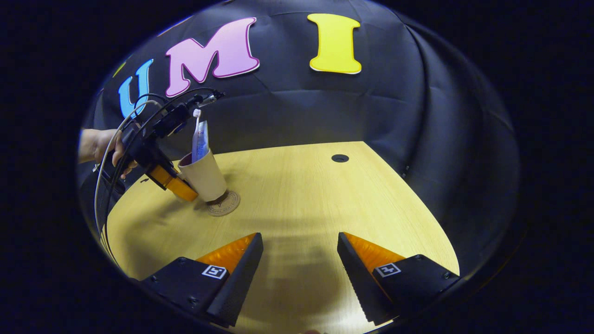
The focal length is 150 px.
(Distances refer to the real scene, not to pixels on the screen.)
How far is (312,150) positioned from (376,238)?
1.310ft

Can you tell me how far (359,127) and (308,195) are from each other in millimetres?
369

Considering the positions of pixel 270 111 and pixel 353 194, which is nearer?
pixel 353 194

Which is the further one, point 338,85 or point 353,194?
point 338,85

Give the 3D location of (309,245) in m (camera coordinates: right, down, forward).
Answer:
(0.019, 0.134, 0.211)

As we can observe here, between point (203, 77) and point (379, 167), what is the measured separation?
2.090 feet

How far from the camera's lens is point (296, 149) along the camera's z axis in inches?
21.83

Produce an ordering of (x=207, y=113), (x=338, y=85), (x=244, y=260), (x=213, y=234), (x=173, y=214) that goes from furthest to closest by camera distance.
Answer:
(x=207, y=113)
(x=338, y=85)
(x=173, y=214)
(x=213, y=234)
(x=244, y=260)

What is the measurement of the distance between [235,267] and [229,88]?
1.660ft

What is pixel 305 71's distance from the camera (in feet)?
1.158

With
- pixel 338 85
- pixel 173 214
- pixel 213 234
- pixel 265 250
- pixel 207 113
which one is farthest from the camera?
pixel 207 113

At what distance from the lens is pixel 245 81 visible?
0.361 m

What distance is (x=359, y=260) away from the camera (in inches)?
3.39

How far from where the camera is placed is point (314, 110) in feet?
1.503

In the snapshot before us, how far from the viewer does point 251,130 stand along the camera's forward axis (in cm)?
50.8

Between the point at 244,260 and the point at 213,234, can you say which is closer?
the point at 244,260

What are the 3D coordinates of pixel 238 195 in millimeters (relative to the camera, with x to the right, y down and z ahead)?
(-142, 68, 337)

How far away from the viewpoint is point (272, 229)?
0.245 m

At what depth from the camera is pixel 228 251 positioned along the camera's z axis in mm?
100

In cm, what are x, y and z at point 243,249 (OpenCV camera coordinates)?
(-4.8, 7.8, 10.9)

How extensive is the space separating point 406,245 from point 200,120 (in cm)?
70.6

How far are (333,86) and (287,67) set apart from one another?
6.24 inches

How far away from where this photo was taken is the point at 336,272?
16.0cm
